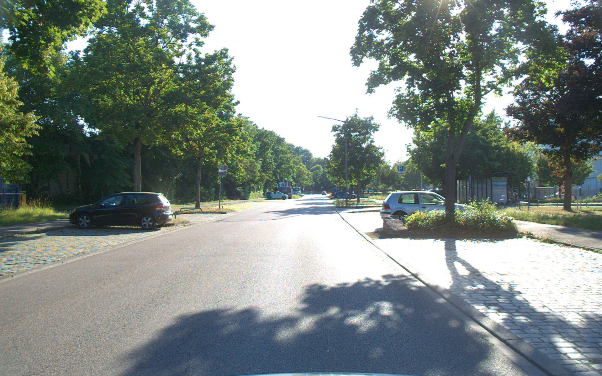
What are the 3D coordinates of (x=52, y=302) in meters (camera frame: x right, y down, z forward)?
(-3.73, 1.65, 7.46)

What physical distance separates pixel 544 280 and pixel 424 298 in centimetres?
253

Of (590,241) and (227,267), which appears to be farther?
(590,241)

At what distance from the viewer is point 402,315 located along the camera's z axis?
255 inches

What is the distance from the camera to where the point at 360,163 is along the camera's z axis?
5764 cm

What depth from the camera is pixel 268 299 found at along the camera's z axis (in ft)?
23.9

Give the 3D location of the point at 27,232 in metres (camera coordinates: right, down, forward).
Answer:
(-10.82, 1.75, 19.70)

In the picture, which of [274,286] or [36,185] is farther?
[36,185]

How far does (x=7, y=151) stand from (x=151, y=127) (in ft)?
21.3

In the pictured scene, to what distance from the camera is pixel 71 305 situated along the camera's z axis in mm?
7100

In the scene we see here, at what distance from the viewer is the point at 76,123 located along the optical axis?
34538 mm

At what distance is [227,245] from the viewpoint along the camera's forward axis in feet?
48.8

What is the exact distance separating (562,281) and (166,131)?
18042 millimetres

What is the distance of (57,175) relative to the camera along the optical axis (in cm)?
3429

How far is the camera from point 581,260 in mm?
11094

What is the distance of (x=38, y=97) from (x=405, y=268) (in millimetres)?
33732

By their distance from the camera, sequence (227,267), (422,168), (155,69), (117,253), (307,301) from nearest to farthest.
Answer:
(307,301)
(227,267)
(117,253)
(155,69)
(422,168)

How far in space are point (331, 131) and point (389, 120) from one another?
42519 mm

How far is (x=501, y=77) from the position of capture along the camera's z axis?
17629mm

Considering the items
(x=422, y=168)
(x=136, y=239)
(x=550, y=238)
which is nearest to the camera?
(x=550, y=238)

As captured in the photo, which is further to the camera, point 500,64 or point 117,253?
point 500,64

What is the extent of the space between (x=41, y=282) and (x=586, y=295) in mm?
9019

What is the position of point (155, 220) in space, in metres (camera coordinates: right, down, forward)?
(-6.20, 1.38, 20.84)
